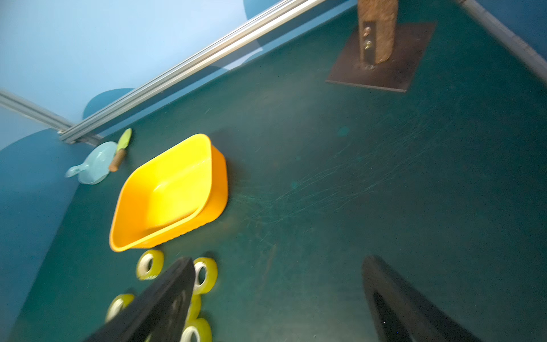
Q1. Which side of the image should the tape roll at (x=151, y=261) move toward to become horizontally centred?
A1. right

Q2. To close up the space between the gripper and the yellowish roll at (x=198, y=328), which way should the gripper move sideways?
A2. left

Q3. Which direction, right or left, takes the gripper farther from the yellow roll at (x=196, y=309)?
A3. right

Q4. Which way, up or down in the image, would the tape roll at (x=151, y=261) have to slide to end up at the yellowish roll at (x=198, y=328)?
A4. down

